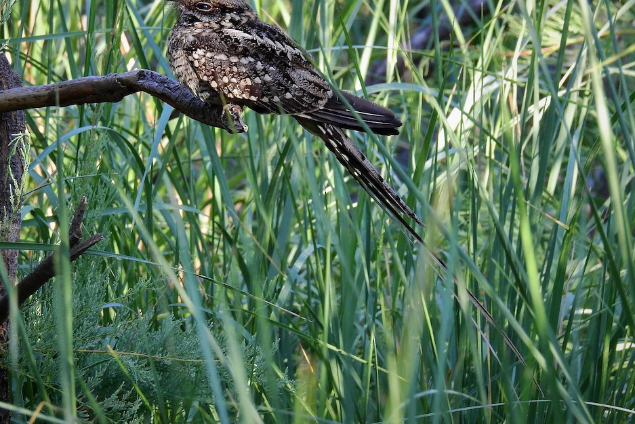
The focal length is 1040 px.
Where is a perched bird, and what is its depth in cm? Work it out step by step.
Location: (274, 83)
Endpoints: (169, 0), (423, 224)
Apparent span = sqrt((423 - 169)^2 + (224 - 0)^2) = 339 px
Physical span ≈ 22.0 cm
Depth = focal length * physical span / apparent span = 1040 * 22.0 / 339 = 67.5 cm
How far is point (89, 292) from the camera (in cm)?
58.8
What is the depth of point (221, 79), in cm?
66.9
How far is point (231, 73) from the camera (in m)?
0.673
